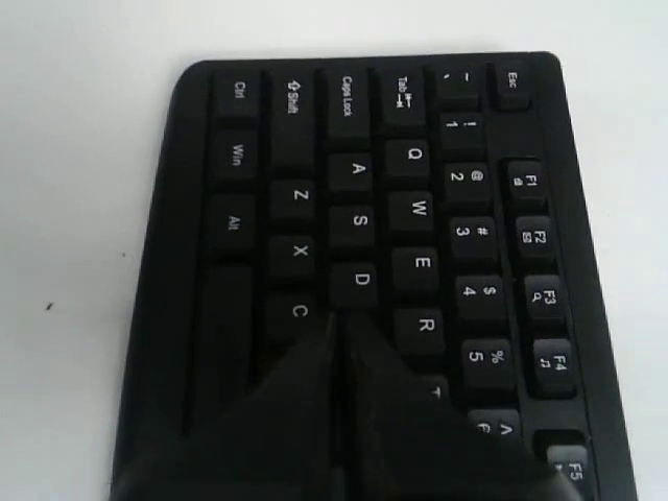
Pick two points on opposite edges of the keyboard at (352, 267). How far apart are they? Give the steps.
Physical span ≈ 14.5 cm
Edge pixels: (142, 260), (597, 277)
Apparent span = √((597 - 142)² + (277 - 260)²) = 455 px
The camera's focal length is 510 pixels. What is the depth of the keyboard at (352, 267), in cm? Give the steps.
Depth = focal length × physical span / apparent span = 510 × 14.5 / 455 = 16.3 cm
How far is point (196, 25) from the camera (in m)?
0.213
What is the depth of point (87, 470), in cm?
15.9
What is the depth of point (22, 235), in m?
0.184
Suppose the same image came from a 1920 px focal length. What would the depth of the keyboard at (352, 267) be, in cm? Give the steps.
Depth = focal length × physical span / apparent span = 1920 × 14.5 / 455 = 61.2 cm
